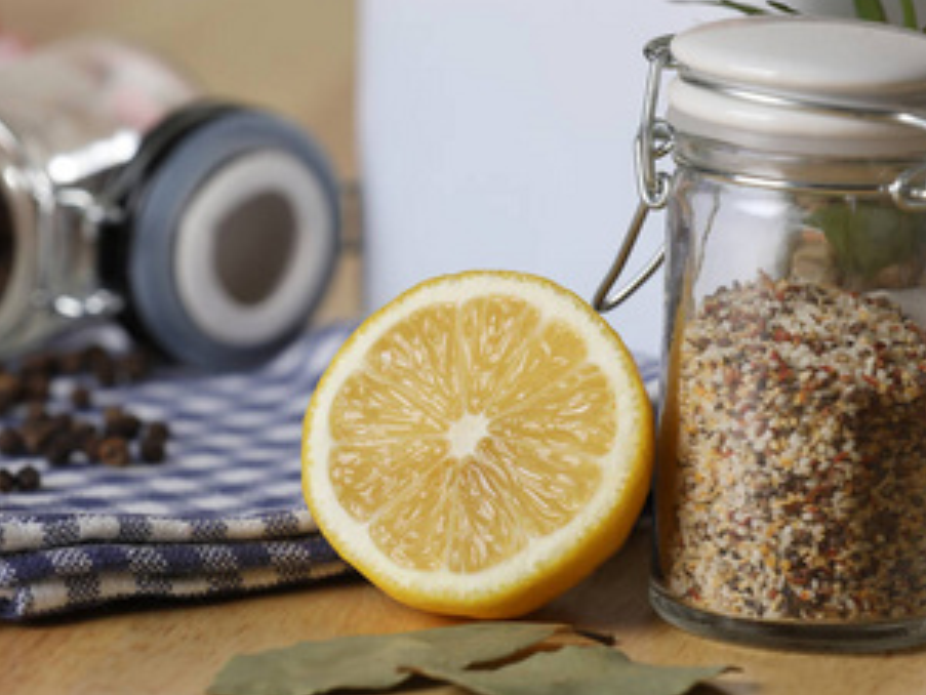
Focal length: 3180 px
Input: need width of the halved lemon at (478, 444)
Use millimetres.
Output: 60 millimetres
